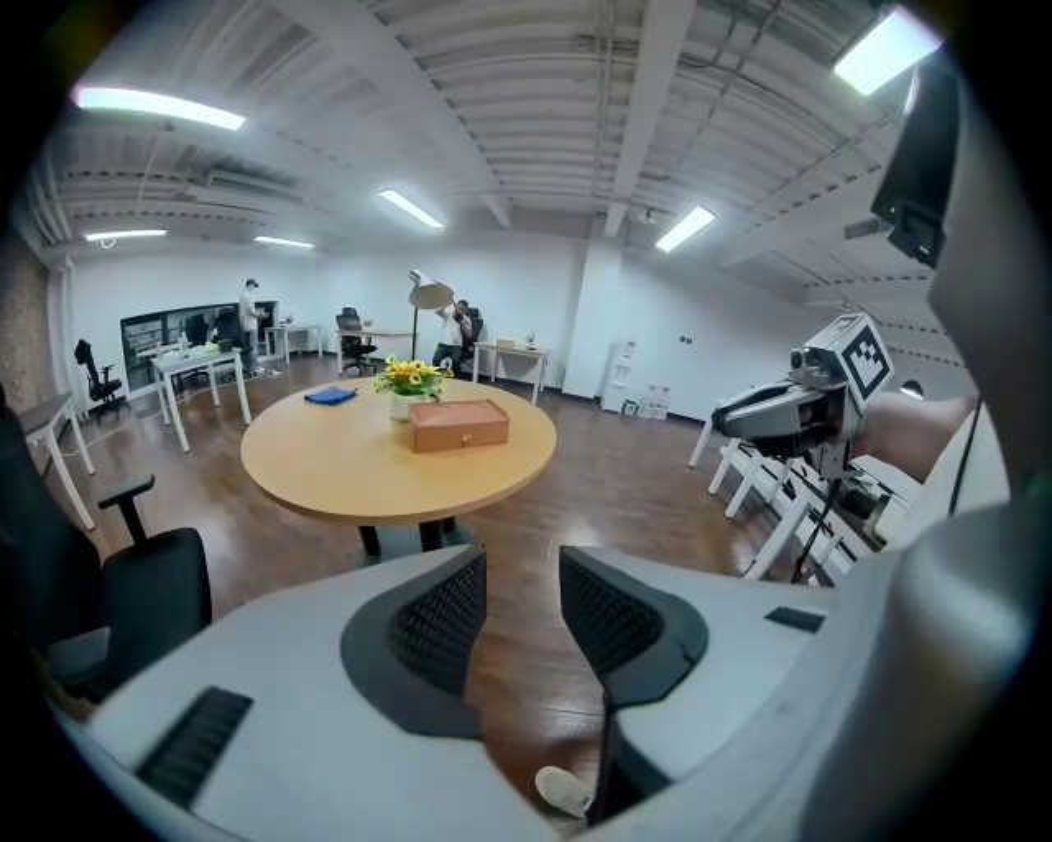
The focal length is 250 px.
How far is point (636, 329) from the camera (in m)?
3.417
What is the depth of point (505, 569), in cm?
103.4
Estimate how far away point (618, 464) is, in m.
2.113
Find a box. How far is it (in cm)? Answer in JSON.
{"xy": [459, 426], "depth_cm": 55.7}
